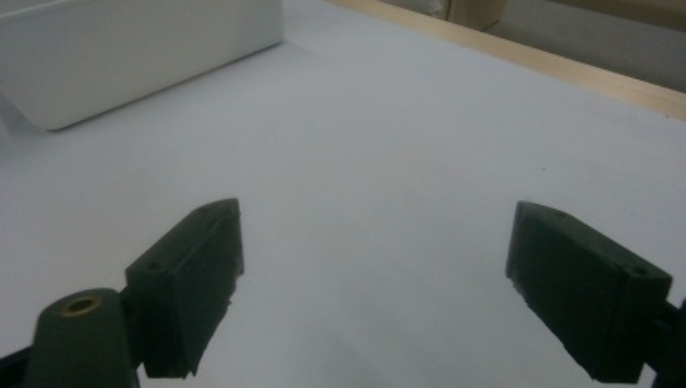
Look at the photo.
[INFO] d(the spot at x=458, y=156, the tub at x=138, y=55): 11.3 inches
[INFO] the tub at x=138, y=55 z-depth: 12.2 inches
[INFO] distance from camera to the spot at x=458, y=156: 10.6 inches
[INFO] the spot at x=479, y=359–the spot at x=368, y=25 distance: 15.6 inches
